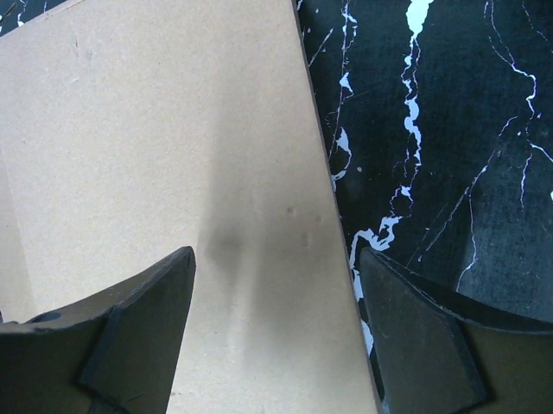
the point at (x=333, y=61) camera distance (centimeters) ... 19.6
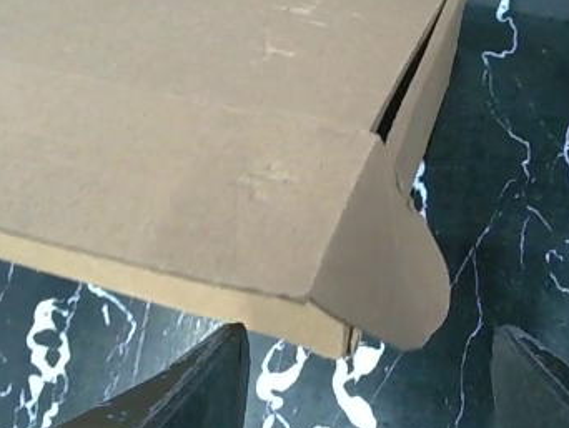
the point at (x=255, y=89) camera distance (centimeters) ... 19.8
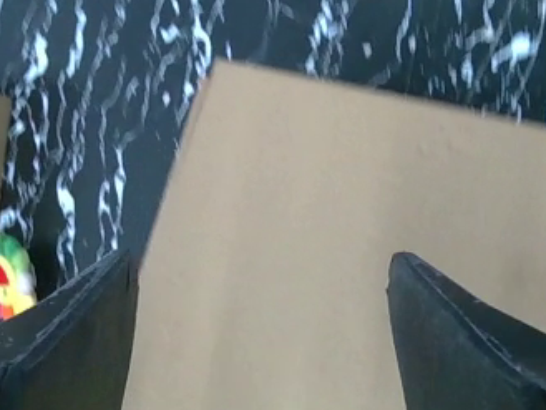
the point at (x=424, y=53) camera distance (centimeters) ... 33.2
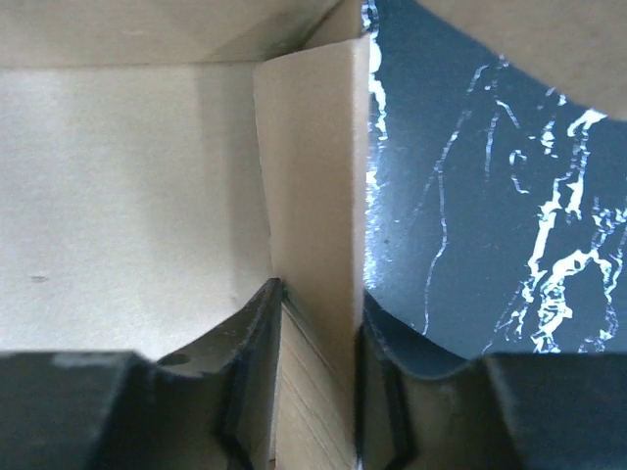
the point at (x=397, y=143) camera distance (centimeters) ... 15.3
